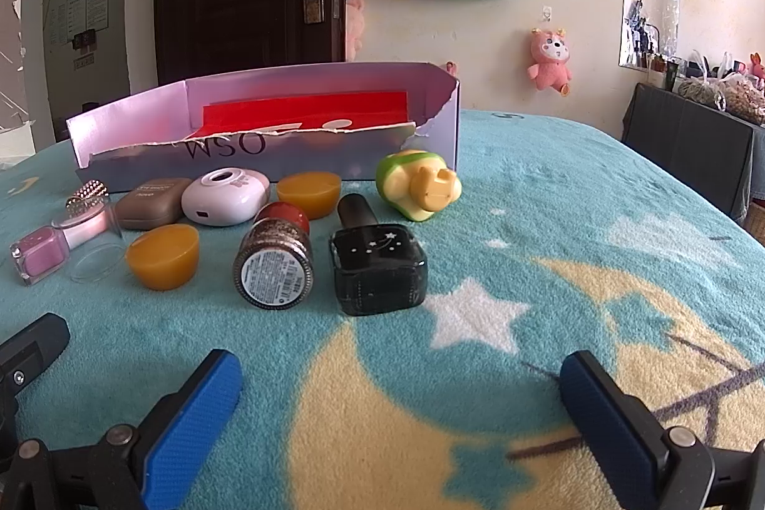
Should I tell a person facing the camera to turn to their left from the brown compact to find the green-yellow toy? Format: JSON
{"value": "yes"}

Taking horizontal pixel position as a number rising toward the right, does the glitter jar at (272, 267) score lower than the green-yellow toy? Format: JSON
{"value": "yes"}

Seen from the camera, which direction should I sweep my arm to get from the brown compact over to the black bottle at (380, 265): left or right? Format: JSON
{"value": "right"}

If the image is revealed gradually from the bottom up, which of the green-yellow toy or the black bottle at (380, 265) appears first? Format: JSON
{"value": "the black bottle"}

